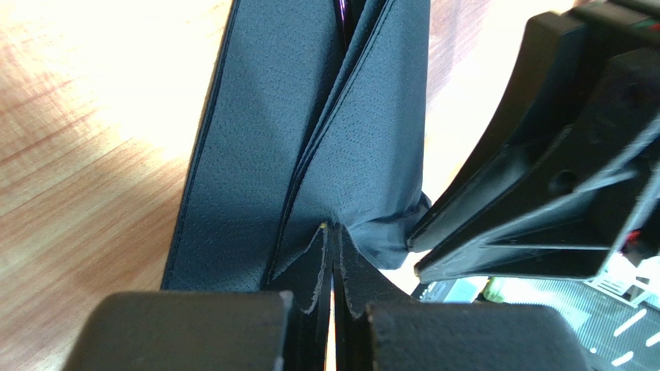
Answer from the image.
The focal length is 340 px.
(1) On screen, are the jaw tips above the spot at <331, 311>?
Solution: yes
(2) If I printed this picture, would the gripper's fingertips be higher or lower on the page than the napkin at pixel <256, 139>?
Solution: lower
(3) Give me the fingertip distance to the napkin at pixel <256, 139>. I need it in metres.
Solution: 0.063
